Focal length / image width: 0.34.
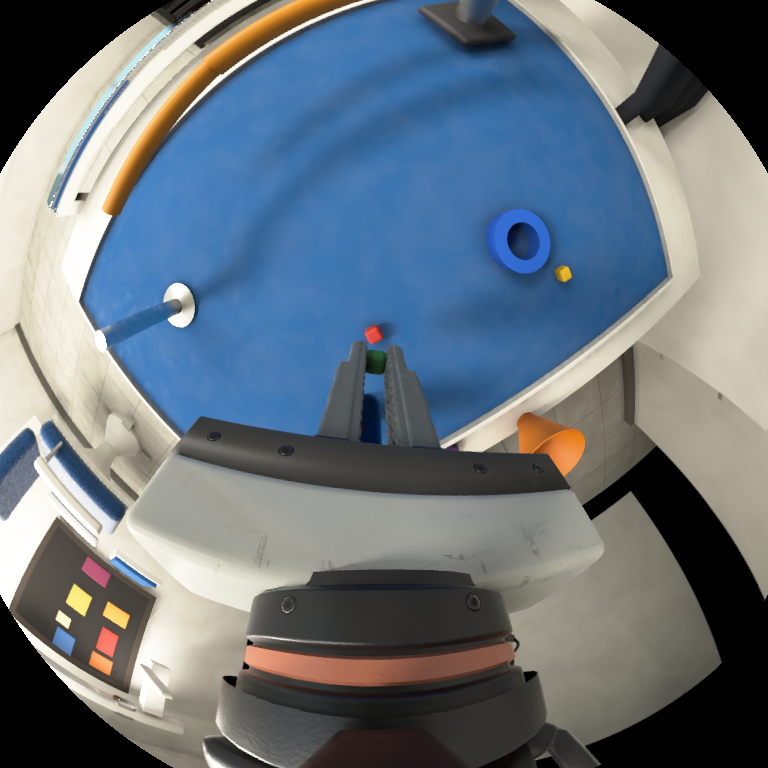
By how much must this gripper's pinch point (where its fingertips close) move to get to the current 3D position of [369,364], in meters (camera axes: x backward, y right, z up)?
(0.015, -0.004, -0.007)

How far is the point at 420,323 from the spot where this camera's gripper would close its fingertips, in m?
0.091

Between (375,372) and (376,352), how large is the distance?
0.015 metres

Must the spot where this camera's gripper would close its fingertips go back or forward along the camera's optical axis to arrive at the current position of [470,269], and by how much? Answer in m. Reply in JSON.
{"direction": "forward", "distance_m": 0.039}

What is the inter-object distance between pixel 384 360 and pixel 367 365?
0.51 inches

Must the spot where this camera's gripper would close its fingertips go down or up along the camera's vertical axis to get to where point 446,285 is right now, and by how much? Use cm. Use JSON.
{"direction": "up", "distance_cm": 8.0}

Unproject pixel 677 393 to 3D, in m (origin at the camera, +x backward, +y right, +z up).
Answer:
(-0.833, 1.685, -0.055)

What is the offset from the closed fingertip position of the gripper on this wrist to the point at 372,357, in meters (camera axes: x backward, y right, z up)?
(0.017, -0.002, -0.002)

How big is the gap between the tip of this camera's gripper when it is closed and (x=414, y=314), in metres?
0.089

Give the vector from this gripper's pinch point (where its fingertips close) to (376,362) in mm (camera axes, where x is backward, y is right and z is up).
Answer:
(16, 1, -6)

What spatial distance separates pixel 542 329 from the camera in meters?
0.277

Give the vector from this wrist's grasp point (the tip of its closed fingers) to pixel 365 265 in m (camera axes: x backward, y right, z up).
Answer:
(-0.036, -0.012, 0.096)

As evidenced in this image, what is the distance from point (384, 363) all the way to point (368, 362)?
0.012 m

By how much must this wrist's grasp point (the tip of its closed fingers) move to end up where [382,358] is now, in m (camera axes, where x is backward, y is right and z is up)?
(0.016, 0.006, -0.003)

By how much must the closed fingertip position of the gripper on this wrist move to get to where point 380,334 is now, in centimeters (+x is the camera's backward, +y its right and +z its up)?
(-5.5, 0.3, 2.9)

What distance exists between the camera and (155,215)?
0.188 metres

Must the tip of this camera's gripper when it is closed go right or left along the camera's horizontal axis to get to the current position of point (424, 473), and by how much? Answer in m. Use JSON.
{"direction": "right", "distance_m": 0.018}

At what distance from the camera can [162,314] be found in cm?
20.8

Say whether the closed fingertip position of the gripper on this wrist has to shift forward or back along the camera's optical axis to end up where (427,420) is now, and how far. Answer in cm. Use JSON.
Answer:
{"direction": "back", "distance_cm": 9.1}

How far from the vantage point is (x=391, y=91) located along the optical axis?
149mm
